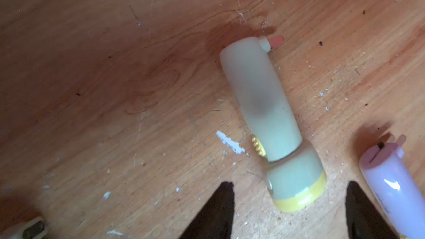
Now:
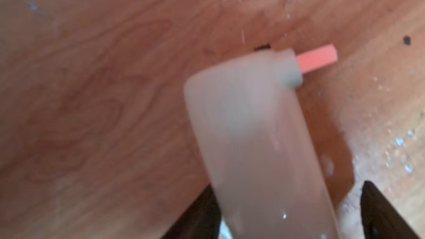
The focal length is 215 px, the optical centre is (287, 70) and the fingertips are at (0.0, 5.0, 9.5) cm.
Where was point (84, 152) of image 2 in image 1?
[157, 97]
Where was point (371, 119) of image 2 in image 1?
[306, 82]
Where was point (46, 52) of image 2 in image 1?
[143, 46]
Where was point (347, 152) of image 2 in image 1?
[295, 99]
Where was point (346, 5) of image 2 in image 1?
[291, 26]
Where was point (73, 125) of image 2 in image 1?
[153, 83]
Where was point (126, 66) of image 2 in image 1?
[182, 53]
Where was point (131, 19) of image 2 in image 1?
[187, 31]
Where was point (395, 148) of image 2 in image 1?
[319, 97]
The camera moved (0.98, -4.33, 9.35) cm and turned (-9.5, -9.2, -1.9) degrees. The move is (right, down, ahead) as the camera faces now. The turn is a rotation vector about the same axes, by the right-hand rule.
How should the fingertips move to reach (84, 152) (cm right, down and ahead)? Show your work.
In image 1: (157, 97)
Lens distortion: small
With the camera's turn undone = (157, 97) rotated by (9.5, 9.2, 1.9) degrees = (201, 57)
Parallax in x = 201 − 84 = 117 px
Pixels from centre = 201 − 287 = -86 px
Depth = (focal length × move right − pixels from centre × move ahead) ÷ parallax = (215 × 0.98 − (-86) × 9.35) ÷ 117 = (210.7 − (-804.1)) ÷ 117 = 1014.8 ÷ 117 = 8.7 cm
Right of the camera ≈ -8.3 cm
Down from the camera ≈ 3.1 cm
Offset = (right, down, depth) − fingertips = (-8.3, 3.1, 8.7) − (0.0, 5.0, 9.5) = (-8.3, -1.9, -0.8) cm
Between the fingers? no
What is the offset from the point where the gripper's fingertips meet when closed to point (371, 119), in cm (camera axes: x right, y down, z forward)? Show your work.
In image 1: (306, 82)
Lens distortion: small
With the camera's turn undone = (306, 82) rotated by (9.5, 9.2, 1.9) degrees = (342, 47)
Parallax in y = 47 − 119 = -72 px
Pixels from centre = 47 − 70 = -23 px
Depth = (focal length × move down − pixels from centre × move ahead) ÷ parallax = (215 × (-4.33) − (-23) × 9.35) ÷ (-72) = (-930.95 − (-215.05)) ÷ (-72) = -715.9 ÷ (-72) = 9.9 cm
Right of the camera ≈ 3.9 cm
Down from the camera ≈ 2.1 cm
Offset = (right, down, depth) − fingertips = (3.9, 2.1, 9.9) − (0.0, 5.0, 9.5) = (3.9, -2.9, 0.4) cm
Between the fingers? no
